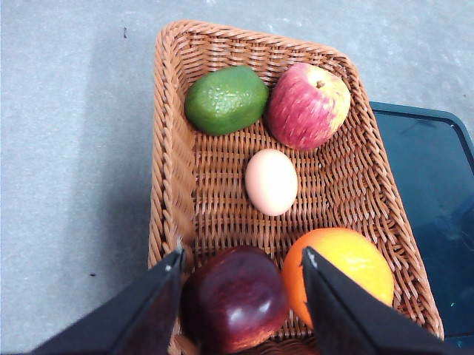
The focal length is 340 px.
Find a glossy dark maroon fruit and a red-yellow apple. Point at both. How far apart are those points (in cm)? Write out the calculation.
Glossy dark maroon fruit: pixel (234, 302), depth: about 19.6 cm
Red-yellow apple: pixel (309, 100), depth: about 28.0 cm
Difference across the image: about 15.0 cm
Depth difference = 28.0 - 19.6 = 8.4 cm
Straight-line distance = sqrt(difference across the image^2 + depth difference^2) = sqrt(15.0^2 + 8.4^2) = 17.2 cm
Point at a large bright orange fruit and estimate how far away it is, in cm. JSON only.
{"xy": [356, 257], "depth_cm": 23.1}
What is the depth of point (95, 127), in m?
0.301
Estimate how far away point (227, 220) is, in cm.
28.2
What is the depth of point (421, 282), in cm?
24.7
